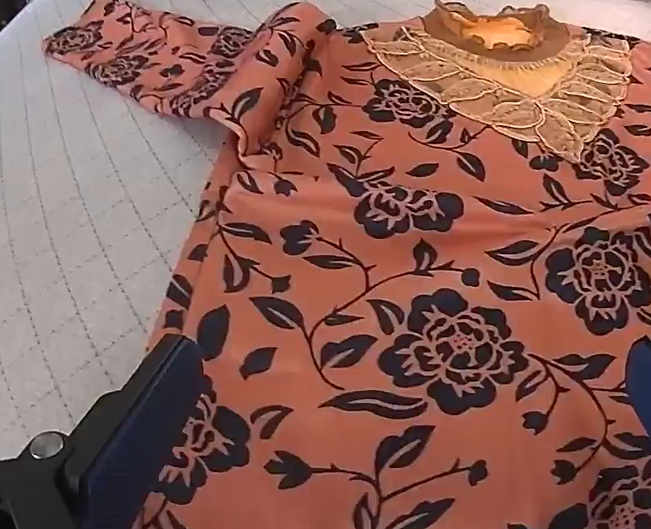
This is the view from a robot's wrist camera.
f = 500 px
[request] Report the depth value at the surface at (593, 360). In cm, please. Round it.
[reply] about 24 cm
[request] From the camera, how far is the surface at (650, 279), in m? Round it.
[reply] about 0.27 m
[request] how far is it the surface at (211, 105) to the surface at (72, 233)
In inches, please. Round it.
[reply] about 6 in
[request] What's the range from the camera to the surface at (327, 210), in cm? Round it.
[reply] about 32 cm
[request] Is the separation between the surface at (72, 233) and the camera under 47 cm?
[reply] yes
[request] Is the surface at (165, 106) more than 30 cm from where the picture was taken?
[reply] yes
